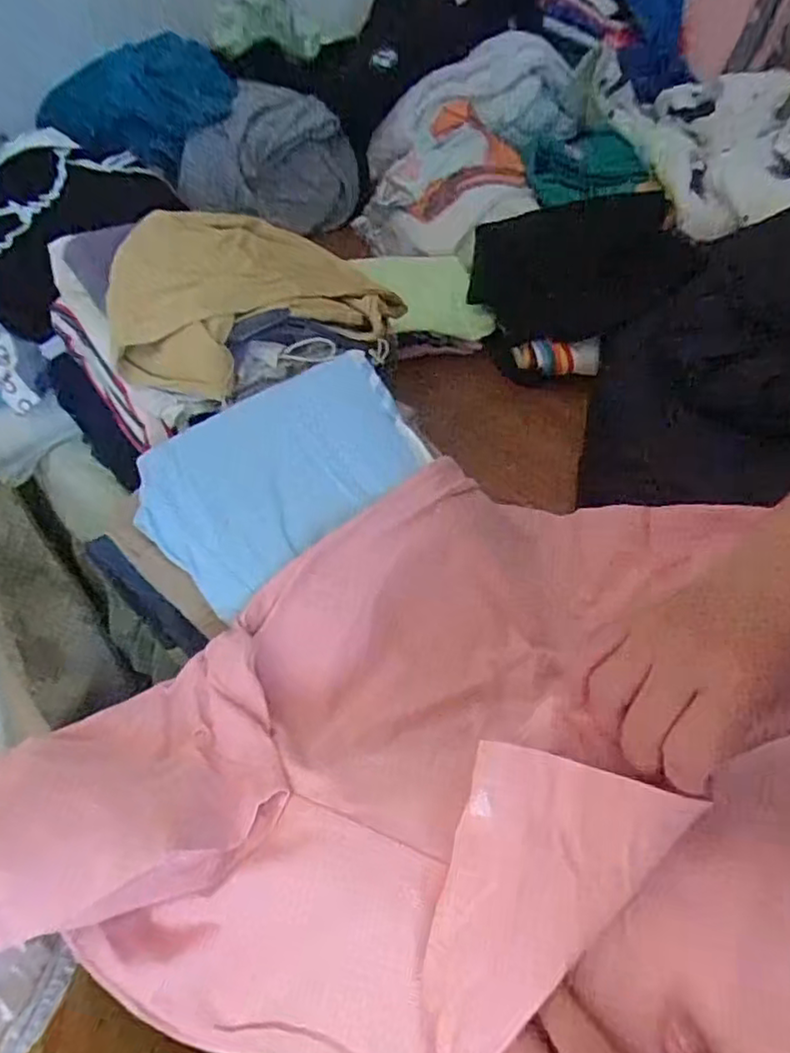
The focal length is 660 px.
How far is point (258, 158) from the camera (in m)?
1.016
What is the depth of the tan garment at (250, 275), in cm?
63.0
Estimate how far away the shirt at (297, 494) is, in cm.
51.6
